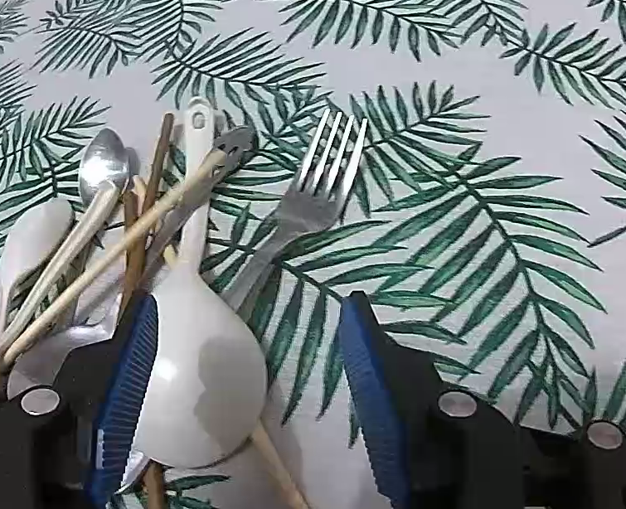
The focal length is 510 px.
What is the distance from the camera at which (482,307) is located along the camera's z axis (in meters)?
0.179

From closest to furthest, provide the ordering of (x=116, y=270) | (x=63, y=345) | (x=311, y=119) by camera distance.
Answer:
(x=63, y=345)
(x=116, y=270)
(x=311, y=119)

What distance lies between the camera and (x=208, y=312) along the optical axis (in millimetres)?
168

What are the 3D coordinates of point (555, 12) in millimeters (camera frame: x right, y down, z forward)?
(160, -145, 272)

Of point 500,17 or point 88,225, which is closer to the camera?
point 88,225

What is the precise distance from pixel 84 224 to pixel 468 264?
6.58 inches

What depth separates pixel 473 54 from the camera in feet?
0.849

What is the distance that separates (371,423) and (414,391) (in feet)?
0.036

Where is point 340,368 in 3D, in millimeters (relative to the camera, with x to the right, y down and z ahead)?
(10, 40, 175)

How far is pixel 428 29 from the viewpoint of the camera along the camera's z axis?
278mm

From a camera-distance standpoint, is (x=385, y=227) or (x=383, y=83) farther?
(x=383, y=83)

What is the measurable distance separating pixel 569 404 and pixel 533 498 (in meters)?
0.095

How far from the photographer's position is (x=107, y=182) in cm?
22.9

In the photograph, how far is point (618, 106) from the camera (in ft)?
0.730

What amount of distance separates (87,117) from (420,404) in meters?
0.271

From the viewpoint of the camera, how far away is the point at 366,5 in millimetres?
304

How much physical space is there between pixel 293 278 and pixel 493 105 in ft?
0.431

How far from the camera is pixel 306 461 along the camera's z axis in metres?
0.157

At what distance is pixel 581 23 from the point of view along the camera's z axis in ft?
0.864

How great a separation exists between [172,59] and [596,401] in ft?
0.976

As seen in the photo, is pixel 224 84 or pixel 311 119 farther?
pixel 224 84

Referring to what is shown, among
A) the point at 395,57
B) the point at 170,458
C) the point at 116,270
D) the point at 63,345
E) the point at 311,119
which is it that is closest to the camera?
the point at 170,458

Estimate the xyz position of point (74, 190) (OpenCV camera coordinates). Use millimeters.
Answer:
(-125, -32, 246)
